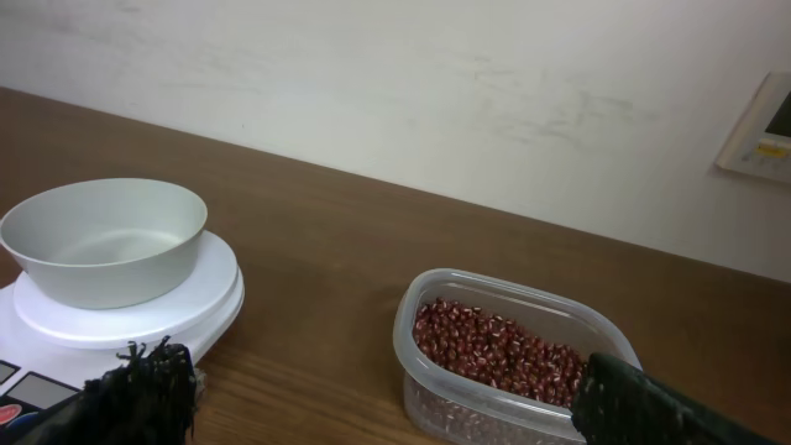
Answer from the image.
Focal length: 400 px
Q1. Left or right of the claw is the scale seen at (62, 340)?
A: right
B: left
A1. B

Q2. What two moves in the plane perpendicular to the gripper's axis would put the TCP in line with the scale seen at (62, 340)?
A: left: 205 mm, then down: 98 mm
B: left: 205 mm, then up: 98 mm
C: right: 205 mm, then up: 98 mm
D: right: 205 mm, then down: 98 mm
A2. A

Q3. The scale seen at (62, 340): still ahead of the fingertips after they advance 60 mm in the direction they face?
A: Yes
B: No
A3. A

